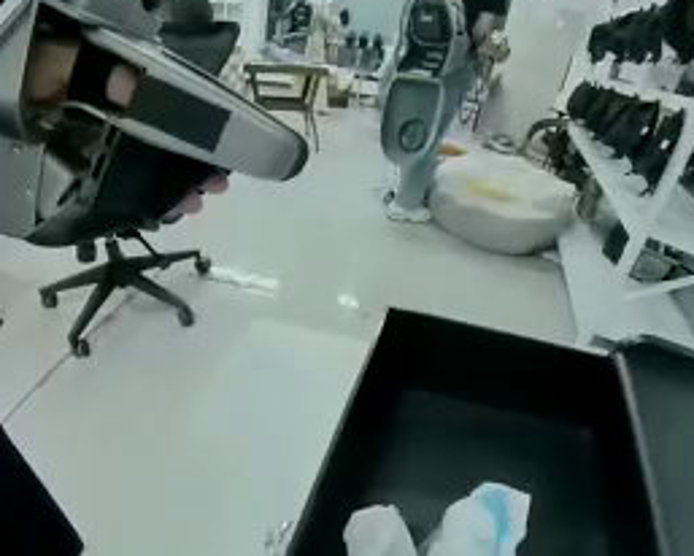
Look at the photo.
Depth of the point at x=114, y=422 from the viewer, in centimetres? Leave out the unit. 110.5
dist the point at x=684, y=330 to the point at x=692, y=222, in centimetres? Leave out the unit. 51.5
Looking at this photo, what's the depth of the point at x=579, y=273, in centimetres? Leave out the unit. 183.4
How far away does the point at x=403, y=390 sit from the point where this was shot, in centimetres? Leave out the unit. 23.1
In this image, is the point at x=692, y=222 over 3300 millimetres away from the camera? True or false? False
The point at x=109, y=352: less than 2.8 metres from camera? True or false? True
